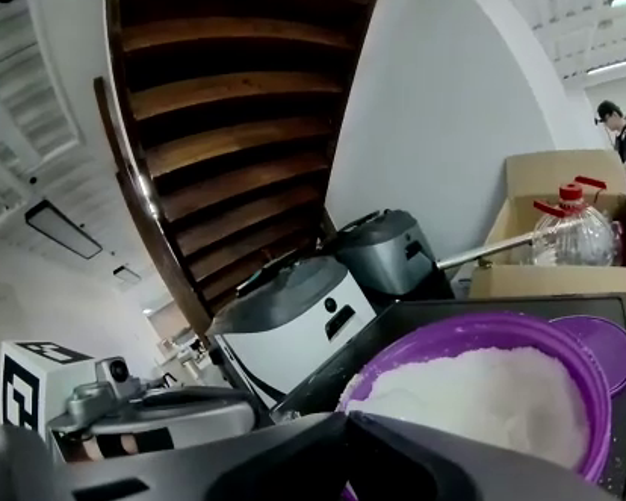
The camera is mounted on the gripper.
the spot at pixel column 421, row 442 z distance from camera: 55 millimeters
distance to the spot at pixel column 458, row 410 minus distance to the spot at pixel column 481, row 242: -1052 millimeters
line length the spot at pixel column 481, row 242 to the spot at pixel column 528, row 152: 578 millimeters
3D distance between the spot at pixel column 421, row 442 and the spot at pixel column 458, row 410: 113 millimeters
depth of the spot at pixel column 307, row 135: 1488 millimeters
